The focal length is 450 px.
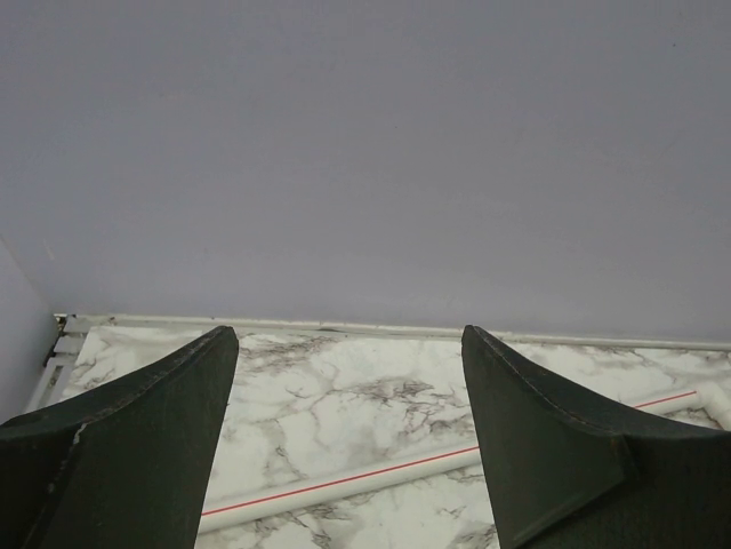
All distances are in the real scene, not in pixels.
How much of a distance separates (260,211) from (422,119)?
185mm

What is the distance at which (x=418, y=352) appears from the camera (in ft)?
1.966

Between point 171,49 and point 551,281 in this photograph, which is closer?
point 171,49

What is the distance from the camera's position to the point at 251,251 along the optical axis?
502mm

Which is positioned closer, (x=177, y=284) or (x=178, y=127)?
(x=178, y=127)

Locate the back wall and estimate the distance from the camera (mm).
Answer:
[366, 149], 402 mm

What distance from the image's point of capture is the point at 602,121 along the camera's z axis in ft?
1.265

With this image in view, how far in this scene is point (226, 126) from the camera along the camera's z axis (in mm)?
382

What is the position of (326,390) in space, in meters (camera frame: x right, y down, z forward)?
(-0.053, 0.134, 0.546)

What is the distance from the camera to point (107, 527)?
7.6 centimetres

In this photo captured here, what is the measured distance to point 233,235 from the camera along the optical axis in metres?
0.482

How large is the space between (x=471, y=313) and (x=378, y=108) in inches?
12.95

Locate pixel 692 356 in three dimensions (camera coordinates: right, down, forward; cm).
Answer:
(48.4, 11.4, 66.3)

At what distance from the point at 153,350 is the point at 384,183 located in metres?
0.352

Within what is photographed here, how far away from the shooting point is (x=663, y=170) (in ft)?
1.404

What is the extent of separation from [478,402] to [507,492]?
30mm

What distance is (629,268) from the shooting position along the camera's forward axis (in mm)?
540

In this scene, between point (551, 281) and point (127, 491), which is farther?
point (551, 281)
